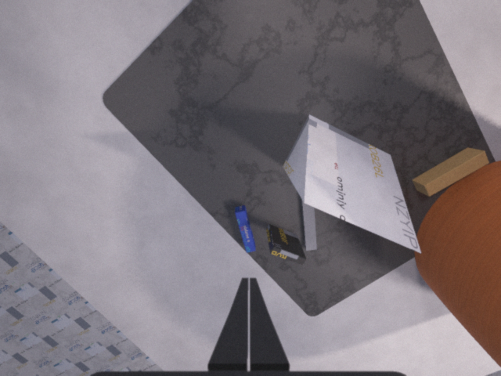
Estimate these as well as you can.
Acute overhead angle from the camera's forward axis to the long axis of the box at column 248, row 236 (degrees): 10
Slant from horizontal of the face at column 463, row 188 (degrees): 84
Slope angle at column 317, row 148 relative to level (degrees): 60
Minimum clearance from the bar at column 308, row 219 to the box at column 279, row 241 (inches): 0.4
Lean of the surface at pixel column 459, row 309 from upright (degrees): 4
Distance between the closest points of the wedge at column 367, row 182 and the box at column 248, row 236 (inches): 2.9
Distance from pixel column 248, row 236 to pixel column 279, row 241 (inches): 1.7
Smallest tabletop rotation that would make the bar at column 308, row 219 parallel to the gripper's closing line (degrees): 81
